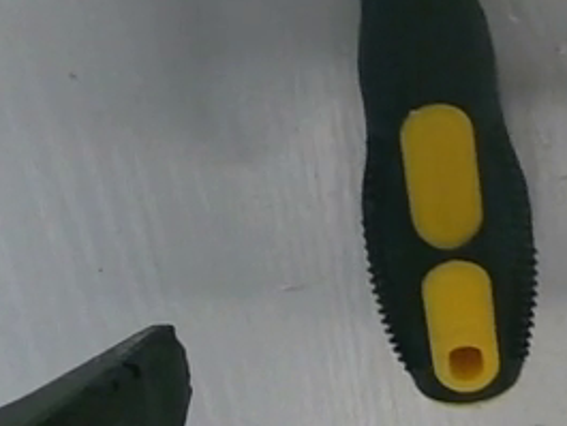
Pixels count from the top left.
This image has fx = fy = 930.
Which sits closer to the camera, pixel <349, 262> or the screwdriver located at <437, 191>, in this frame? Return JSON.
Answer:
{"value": "screwdriver located at <437, 191>"}
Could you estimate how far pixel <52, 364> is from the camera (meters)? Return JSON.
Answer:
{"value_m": 0.213}
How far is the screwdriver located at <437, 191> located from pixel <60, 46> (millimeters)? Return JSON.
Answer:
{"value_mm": 73}
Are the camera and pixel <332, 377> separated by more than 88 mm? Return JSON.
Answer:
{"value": true}
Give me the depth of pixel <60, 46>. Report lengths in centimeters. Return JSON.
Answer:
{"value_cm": 17.3}
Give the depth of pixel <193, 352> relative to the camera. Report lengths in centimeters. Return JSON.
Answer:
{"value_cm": 20.6}
